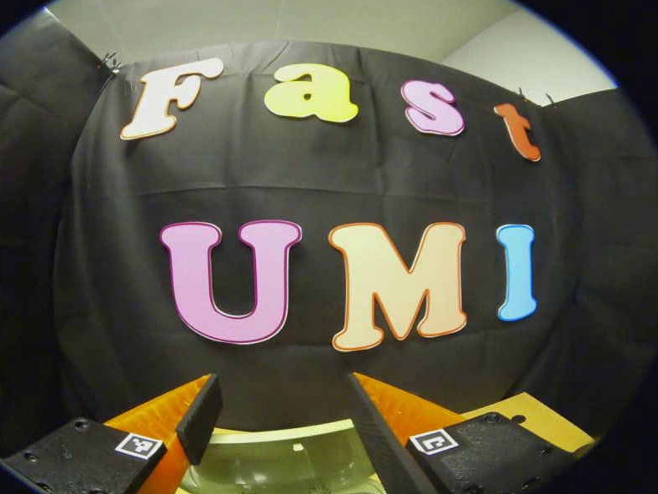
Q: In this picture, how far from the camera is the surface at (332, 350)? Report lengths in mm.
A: Maybe 519 mm.
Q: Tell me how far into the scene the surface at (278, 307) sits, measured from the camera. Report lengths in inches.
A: Somewhere near 19.5 in.
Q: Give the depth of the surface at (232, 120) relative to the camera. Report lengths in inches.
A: Around 19.3 in.
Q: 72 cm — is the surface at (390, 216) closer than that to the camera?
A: yep
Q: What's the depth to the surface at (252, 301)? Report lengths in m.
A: It's about 0.489 m away.
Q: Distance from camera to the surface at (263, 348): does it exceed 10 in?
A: yep
